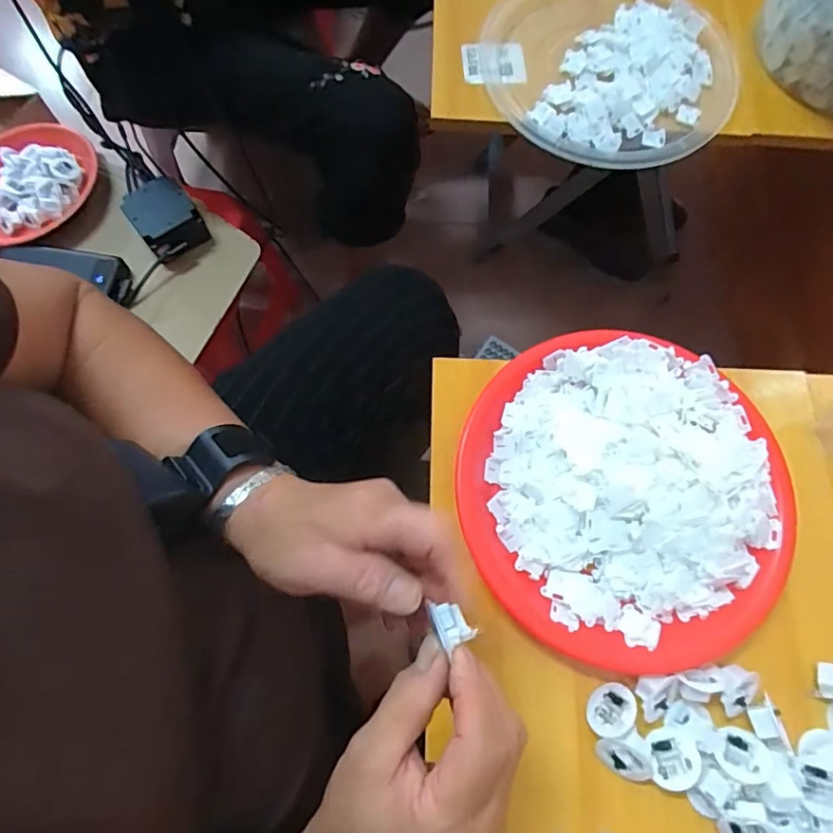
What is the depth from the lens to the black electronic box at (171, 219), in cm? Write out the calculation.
Edge pixels: (142, 183), (191, 250)
Actual size parallel to the image plane ~ 10.3 cm
Size in pixels = sqrt((191 - 142)**2 + (250 - 183)**2) = 83 px
Focal length ~ 530 px
Depth = focal length * actual size / size in pixels = 530 * 10.3 / 83 = 65.8 cm
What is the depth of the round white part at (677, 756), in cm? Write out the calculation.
Edge pixels: (674, 728), (674, 793)
Actual size parallel to the image plane ~ 3.9 cm
Size in pixels = 793 - 728 = 65 px
Depth = focal length * actual size / size in pixels = 530 * 3.9 / 65 = 31.8 cm
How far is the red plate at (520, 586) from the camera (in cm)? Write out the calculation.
Edge pixels: (624, 330), (624, 674)
Actual size parallel to the image plane ~ 24.0 cm
Size in pixels = 674 - 330 = 344 px
Depth = focal length * actual size / size in pixels = 530 * 24.0 / 344 = 37.0 cm
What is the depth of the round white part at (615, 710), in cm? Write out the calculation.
Edge pixels: (612, 682), (612, 738)
Actual size parallel to the image plane ~ 3.6 cm
Size in pixels = 738 - 682 = 56 px
Depth = focal length * actual size / size in pixels = 530 * 3.6 / 56 = 34.1 cm
